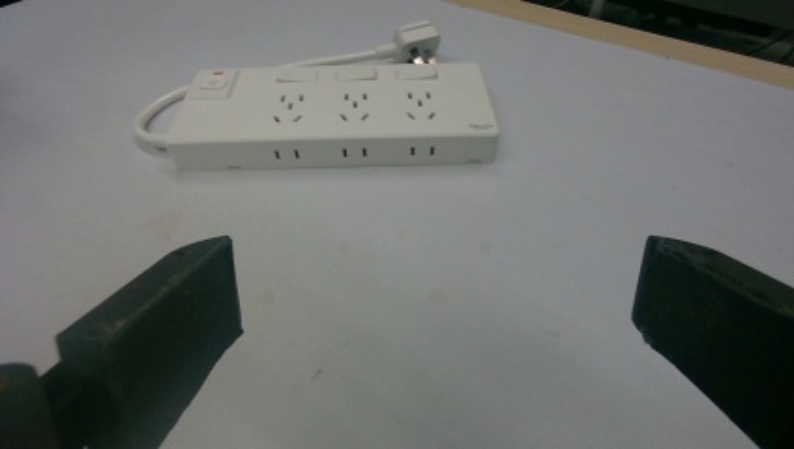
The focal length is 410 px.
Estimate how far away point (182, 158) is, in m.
0.263
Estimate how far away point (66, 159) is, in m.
0.281
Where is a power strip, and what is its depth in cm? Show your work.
Pixel: (397, 115)
Edge pixels: (172, 120), (492, 112)
Apparent size = √((492 - 172)² + (120 - 112)²) = 320 px
Physical size ≈ 21.3 cm
Depth = focal length · physical size / apparent size = 410 · 21.3 / 320 = 27.3 cm
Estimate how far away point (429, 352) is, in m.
0.191
